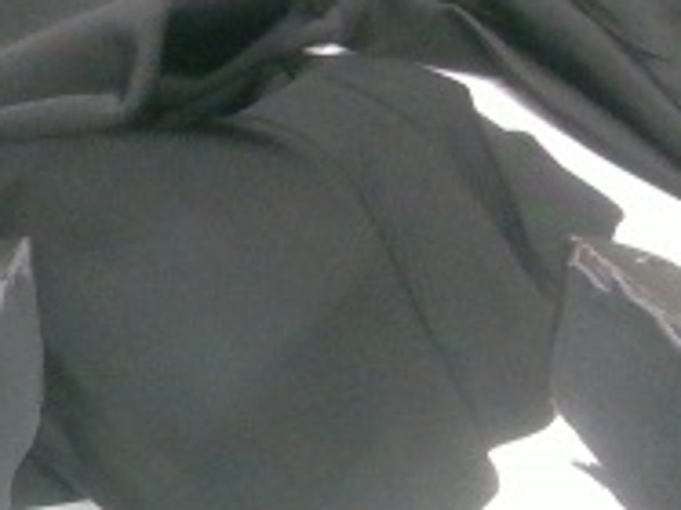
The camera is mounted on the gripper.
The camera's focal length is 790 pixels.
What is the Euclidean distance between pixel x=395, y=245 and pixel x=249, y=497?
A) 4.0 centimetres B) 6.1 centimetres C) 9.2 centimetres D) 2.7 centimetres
B) 6.1 centimetres
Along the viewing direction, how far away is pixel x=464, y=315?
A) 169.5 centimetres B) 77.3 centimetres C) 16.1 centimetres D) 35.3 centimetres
C) 16.1 centimetres
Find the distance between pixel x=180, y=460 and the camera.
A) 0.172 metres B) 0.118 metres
B) 0.118 metres
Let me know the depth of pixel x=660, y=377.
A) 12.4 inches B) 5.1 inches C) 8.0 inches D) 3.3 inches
D) 3.3 inches
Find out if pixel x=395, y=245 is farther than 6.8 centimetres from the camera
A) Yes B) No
A) Yes
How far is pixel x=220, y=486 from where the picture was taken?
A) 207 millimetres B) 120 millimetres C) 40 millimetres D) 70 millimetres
B) 120 millimetres
